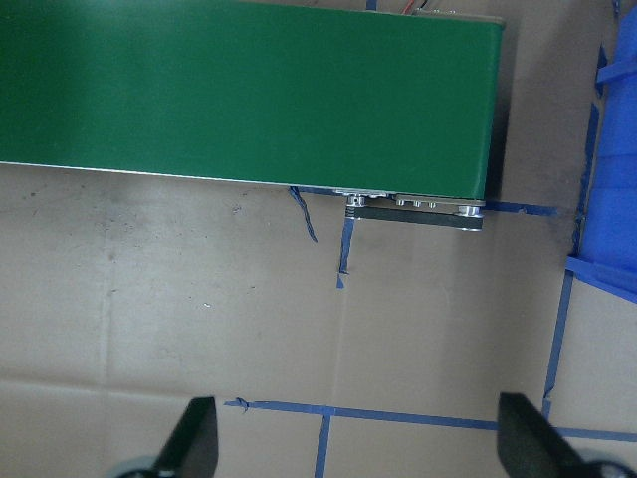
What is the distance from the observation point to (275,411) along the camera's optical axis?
0.509 m

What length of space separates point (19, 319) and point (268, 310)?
0.269 m

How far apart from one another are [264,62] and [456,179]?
196 mm

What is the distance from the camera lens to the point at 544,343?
0.498 meters

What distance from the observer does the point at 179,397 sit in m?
0.508

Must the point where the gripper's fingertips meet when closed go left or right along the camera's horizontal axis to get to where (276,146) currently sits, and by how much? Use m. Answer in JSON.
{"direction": "left", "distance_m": 0.051}

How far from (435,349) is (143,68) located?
39.7 cm

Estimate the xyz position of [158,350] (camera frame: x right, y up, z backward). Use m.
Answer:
(-0.175, -0.120, -0.501)

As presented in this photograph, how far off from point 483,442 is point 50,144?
530 millimetres

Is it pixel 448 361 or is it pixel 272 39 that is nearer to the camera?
pixel 272 39

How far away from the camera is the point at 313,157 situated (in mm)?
406

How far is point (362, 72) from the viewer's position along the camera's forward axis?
1.308ft

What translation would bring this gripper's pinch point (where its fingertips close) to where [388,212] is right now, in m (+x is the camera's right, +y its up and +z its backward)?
(0.051, 0.082, -0.267)

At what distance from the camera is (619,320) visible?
495 millimetres

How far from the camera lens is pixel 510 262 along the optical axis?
1.602ft

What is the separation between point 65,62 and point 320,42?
0.729 feet

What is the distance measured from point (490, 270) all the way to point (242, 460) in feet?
1.123

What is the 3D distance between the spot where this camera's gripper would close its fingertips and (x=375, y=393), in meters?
0.366

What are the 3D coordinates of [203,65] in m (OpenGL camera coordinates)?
(-0.101, 0.150, -0.399)

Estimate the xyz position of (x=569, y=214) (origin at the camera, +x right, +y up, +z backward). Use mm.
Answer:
(260, 26, -482)

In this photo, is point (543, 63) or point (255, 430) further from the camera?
point (255, 430)

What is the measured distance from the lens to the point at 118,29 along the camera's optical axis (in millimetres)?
396

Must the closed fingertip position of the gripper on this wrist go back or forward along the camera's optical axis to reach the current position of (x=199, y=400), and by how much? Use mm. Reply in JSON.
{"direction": "back", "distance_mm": 18}

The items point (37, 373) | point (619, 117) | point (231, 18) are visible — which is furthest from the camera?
point (37, 373)

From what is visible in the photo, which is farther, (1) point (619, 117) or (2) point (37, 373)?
(2) point (37, 373)

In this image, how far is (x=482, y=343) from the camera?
499 mm

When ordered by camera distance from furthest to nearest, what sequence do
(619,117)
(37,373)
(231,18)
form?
(37,373), (619,117), (231,18)
